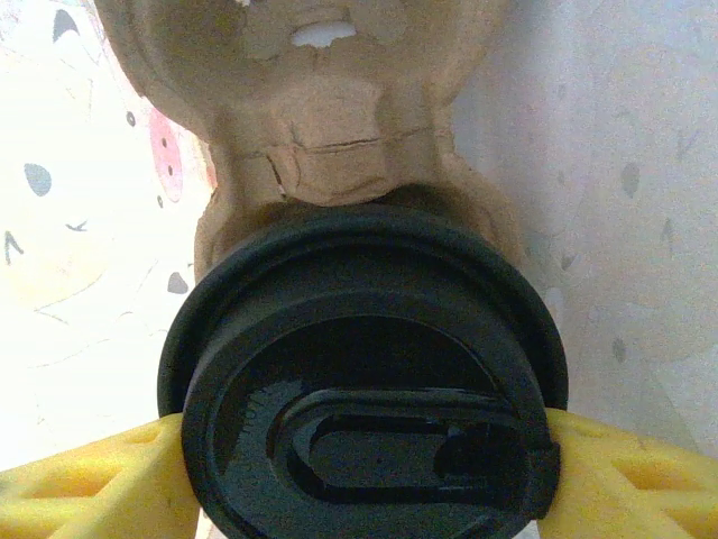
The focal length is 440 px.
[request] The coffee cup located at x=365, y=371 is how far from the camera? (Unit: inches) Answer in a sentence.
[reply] The coffee cup located at x=365, y=371 is at a depth of 3.0 inches.
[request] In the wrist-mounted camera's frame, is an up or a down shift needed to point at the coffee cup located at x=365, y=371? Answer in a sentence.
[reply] In image space, the end effector points at the coffee cup located at x=365, y=371 after moving up.
